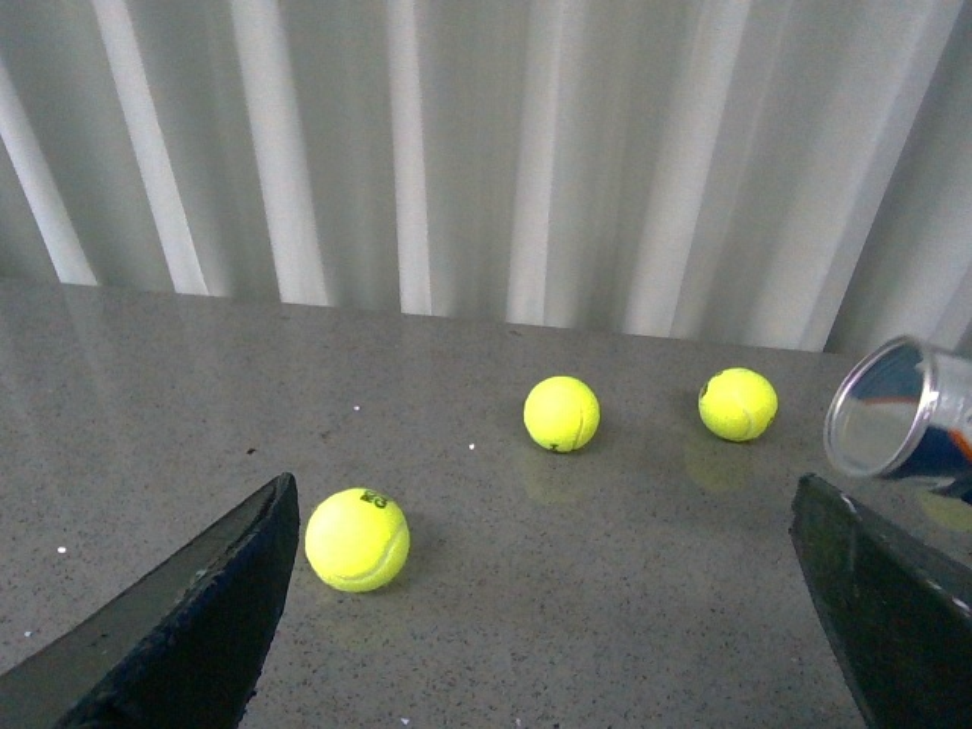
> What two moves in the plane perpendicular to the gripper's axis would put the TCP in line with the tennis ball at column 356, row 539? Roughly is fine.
9 cm left / 21 cm down
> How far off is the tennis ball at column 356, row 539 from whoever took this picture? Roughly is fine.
38 cm
